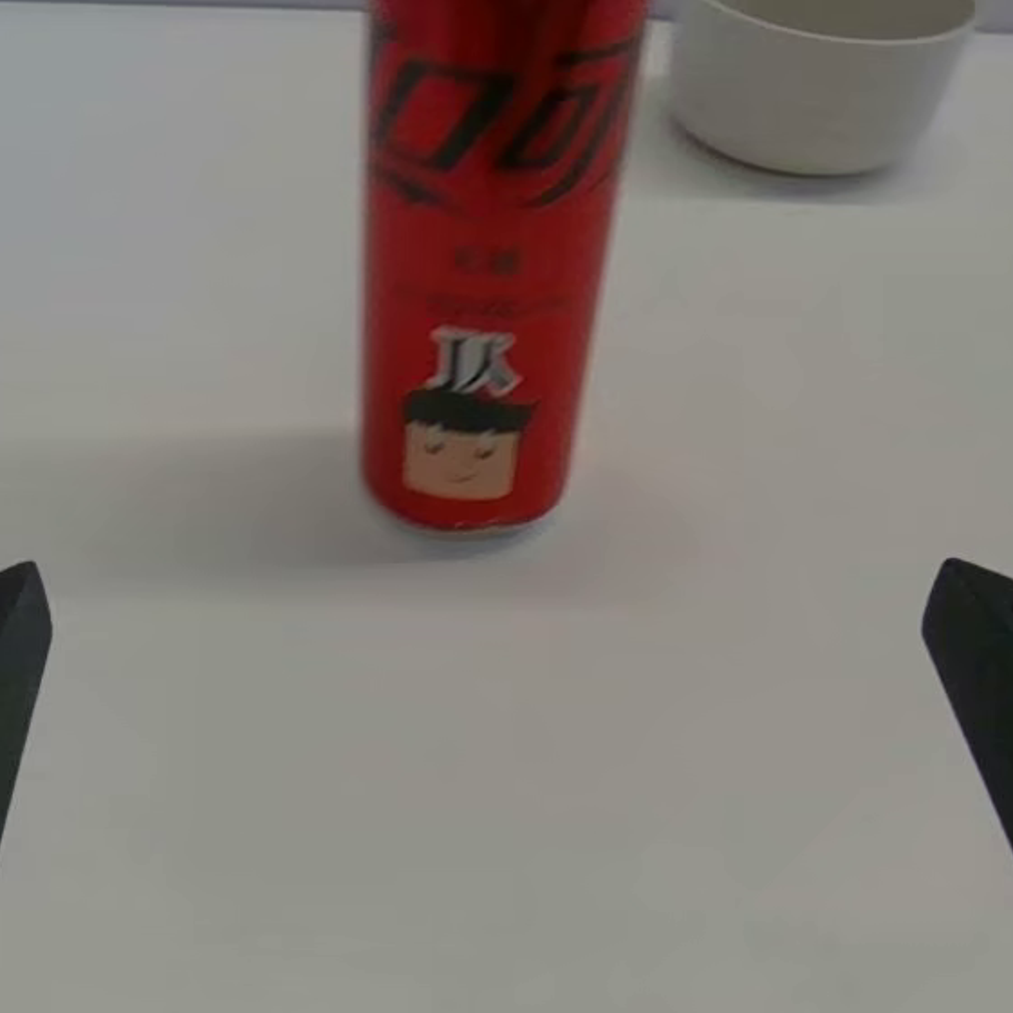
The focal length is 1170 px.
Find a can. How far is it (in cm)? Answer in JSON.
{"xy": [497, 60], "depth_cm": 22.0}
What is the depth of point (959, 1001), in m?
0.231
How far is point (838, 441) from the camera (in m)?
0.347
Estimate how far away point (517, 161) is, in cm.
23.3
